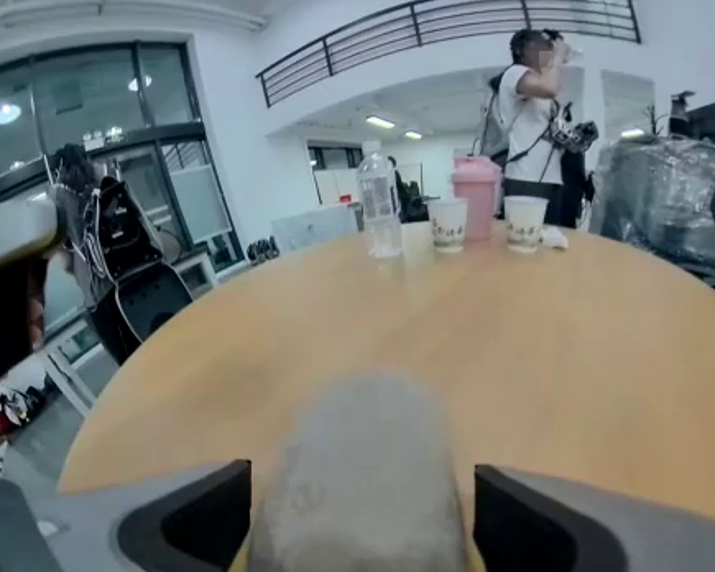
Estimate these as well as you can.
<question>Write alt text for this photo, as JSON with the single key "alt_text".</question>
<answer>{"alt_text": "Wide-angle gripper view across a round table with cups and bottles, with people in a white room behind it"}</answer>
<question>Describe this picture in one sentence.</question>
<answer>Seen from just behind a gripper, a round table holds a few drink containers in a bright white room where people wearing gear on their backs are standing.</answer>
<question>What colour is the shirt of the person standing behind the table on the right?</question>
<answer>The shirt is white.</answer>
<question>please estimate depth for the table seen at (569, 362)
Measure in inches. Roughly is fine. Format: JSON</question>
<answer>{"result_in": 6}</answer>
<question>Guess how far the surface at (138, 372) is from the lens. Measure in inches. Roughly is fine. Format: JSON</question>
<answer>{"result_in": 10}</answer>
